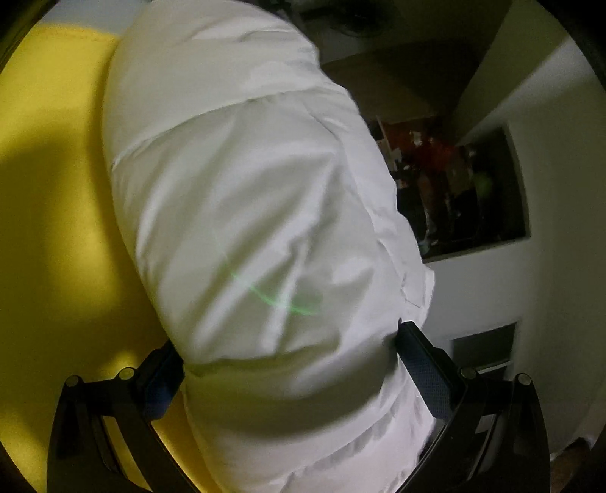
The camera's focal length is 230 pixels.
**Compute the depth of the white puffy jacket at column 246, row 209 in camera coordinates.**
About 0.09 m.

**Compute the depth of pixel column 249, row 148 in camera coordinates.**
About 0.08 m.

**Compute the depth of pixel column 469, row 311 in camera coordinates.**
About 1.38 m.

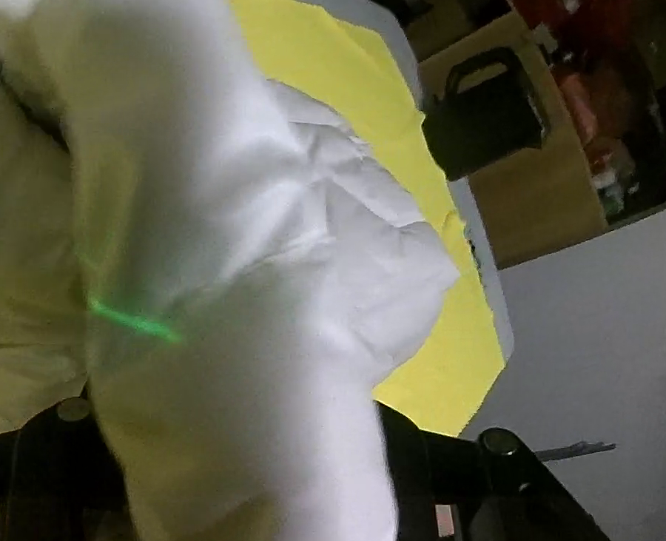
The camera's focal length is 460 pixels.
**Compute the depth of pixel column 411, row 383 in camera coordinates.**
About 0.60 m.

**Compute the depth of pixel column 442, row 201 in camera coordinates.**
About 0.81 m.

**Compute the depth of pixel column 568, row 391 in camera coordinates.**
About 1.54 m.

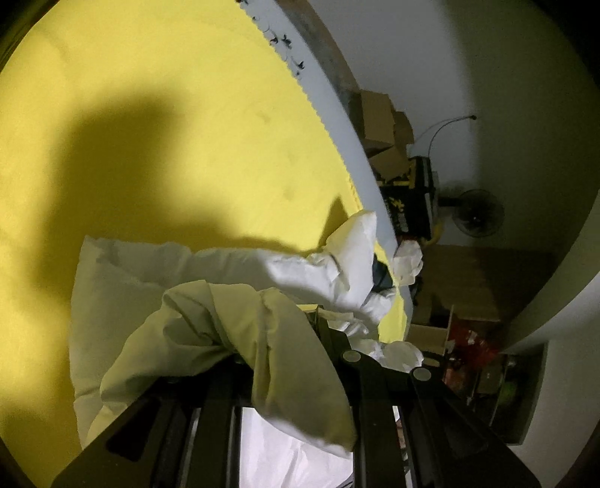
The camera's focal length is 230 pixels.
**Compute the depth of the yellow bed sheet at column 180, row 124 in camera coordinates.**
About 0.14 m.

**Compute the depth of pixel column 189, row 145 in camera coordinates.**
About 0.14 m.

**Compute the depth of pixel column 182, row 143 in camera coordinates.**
About 0.14 m.

